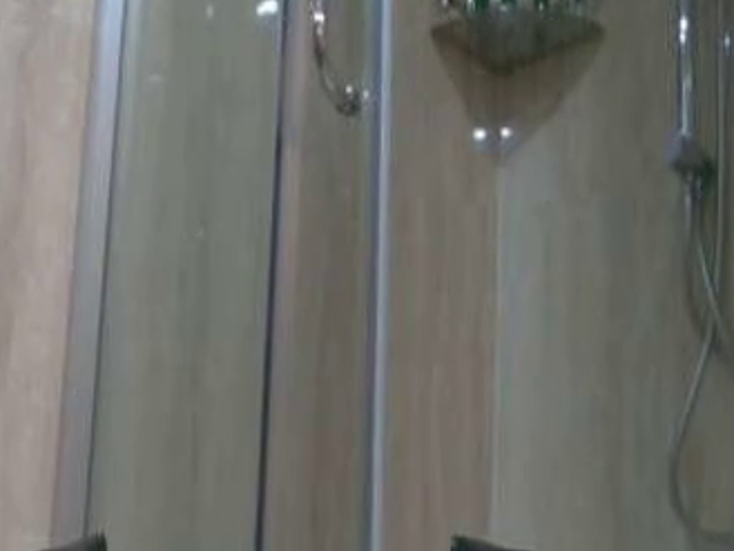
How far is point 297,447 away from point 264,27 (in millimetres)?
300

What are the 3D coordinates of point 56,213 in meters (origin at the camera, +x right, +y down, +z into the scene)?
(-0.396, -0.062, 0.878)

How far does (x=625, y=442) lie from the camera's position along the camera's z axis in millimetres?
1262

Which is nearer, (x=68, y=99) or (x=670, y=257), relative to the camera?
(x=68, y=99)

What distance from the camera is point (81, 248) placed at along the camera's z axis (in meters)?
0.89

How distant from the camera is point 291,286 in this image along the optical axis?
61.3cm

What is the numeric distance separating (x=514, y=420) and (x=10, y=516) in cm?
92.5

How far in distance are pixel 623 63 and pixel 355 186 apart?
0.92m

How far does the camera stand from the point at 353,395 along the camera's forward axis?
1.876 ft

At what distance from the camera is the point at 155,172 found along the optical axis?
890 millimetres

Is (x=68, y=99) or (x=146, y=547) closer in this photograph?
(x=146, y=547)

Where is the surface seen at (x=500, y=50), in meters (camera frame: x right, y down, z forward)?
(0.250, -0.329, 1.490)

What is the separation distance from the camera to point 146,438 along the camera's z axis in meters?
0.79

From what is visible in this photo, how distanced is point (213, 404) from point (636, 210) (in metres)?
0.90

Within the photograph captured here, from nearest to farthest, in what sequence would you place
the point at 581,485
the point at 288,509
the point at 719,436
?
the point at 288,509 → the point at 719,436 → the point at 581,485

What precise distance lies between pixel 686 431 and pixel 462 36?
2.177ft

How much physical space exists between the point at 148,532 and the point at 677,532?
835mm

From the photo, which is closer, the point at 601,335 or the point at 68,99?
the point at 68,99

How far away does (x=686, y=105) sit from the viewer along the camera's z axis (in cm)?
126.0

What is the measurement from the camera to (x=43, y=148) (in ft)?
2.87

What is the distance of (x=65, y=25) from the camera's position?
90.8 cm

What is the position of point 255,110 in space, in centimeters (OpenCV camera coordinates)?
(-10.7, -11.7, 67.9)

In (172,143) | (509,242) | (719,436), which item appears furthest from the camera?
(509,242)
